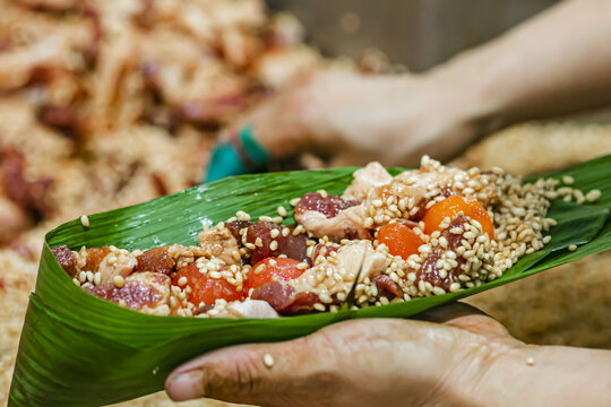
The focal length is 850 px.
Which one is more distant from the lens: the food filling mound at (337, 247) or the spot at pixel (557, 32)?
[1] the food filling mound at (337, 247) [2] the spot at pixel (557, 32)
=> 2
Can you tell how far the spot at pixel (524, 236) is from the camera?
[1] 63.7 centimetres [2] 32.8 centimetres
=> 2
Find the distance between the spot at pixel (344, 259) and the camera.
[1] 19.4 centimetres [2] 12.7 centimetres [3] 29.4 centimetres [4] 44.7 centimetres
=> 3
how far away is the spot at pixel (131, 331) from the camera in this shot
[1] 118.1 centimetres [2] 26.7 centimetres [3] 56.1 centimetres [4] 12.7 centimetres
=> 2
